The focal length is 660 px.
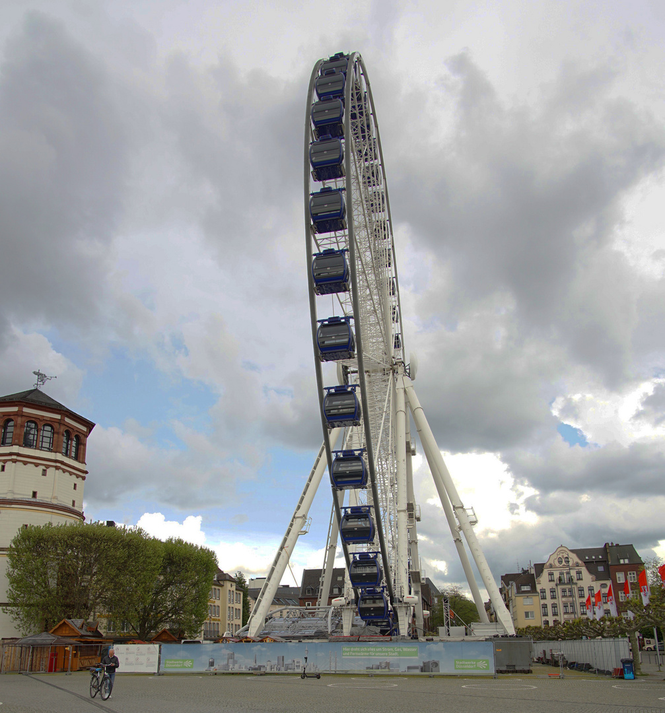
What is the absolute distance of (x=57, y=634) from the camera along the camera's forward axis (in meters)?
40.4

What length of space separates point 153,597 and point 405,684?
3596cm

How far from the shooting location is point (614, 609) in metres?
40.4

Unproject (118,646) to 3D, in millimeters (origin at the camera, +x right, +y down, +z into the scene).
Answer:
(-11263, 15278, 34781)

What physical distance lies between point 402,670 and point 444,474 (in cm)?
1659

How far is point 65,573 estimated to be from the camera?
4884 centimetres

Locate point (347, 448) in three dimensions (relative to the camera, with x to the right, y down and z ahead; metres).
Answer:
(1.07, 6.80, 48.78)

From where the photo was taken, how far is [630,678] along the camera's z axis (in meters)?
31.1

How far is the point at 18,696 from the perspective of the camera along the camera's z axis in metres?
21.4

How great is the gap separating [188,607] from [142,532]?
7.49 meters

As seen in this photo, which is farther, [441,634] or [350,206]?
[441,634]

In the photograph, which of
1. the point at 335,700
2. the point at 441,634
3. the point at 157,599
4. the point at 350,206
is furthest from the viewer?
the point at 157,599

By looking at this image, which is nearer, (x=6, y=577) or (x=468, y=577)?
(x=468, y=577)

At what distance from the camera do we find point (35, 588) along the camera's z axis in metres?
48.1

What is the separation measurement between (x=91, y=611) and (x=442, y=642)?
31.1m

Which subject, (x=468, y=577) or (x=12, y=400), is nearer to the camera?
(x=468, y=577)

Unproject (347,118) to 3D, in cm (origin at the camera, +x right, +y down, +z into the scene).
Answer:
(83, -1366, 3791)

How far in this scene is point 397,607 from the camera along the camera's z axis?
40500 mm

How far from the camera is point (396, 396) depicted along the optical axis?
48344 mm

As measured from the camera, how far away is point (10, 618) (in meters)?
51.5

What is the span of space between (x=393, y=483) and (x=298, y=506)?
6.63 metres

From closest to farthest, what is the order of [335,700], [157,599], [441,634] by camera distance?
[335,700] < [441,634] < [157,599]

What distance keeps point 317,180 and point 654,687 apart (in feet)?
100.0
